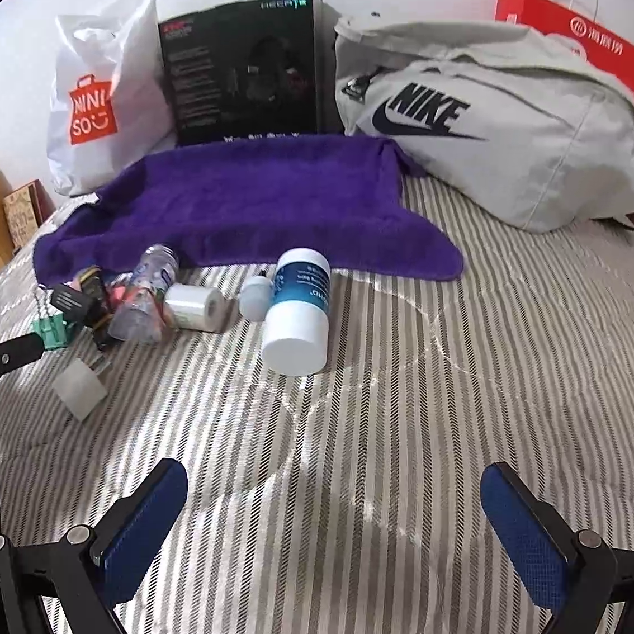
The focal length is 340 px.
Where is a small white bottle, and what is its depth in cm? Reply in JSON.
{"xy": [255, 296], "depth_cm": 20.9}
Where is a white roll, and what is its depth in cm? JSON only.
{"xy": [194, 307], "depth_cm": 19.7}
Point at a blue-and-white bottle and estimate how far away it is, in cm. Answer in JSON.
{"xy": [298, 313], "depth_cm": 17.8}
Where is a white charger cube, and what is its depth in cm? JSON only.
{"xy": [77, 386], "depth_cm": 16.7}
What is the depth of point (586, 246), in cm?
27.8
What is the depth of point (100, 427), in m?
0.175
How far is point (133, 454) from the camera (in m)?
0.166
